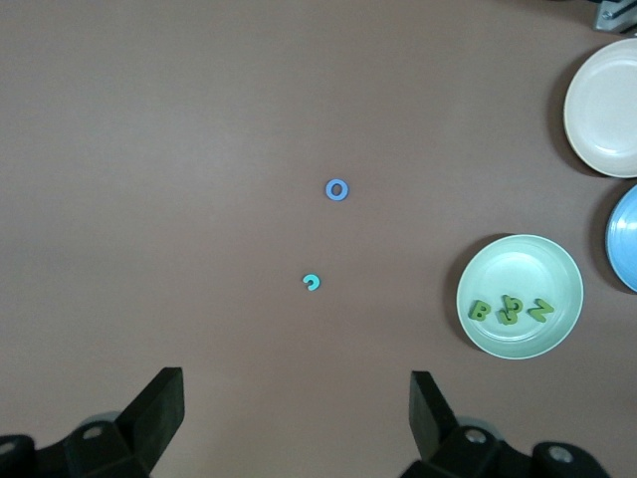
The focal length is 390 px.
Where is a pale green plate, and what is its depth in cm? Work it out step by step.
Position in the image: (525, 268)
Endpoints: (457, 297), (582, 297)
Size in pixels = 582 - 457 = 125 px
Physical size ~ 19.3 cm
Distance = focal length * physical size / size in pixels = 390 * 19.3 / 125 = 60.2 cm
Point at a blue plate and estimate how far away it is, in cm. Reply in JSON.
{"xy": [622, 223], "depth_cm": 59.6}
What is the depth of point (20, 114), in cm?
58.0
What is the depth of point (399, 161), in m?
0.594
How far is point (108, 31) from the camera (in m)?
0.569
